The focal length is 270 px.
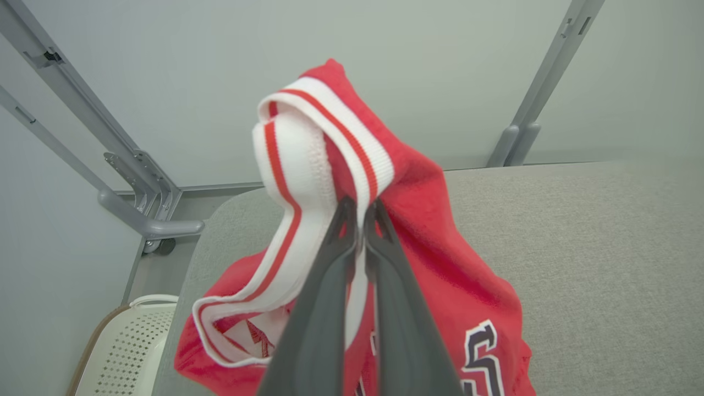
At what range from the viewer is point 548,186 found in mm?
413

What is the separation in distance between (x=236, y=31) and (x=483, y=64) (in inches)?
19.49

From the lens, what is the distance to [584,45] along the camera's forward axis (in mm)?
547

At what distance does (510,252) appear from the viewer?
1.097 ft

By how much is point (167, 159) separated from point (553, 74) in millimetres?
971

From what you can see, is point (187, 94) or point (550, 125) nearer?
point (187, 94)

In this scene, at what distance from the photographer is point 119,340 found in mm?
512

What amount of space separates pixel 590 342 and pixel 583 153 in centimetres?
75.1

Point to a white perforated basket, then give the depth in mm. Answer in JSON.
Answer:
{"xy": [127, 341], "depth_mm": 526}

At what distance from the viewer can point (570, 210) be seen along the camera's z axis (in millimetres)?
377

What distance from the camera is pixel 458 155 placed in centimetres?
77.2

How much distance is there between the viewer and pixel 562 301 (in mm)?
294

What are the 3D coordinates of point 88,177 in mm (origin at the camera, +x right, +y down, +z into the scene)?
(-559, -22, 550)

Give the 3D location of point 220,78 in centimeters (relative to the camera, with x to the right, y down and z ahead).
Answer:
(-27.0, -22.6, 55.1)

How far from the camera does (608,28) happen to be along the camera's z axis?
519 mm

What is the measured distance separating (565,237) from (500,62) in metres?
0.40

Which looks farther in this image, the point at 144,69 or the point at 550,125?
the point at 550,125

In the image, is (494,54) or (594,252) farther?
(494,54)
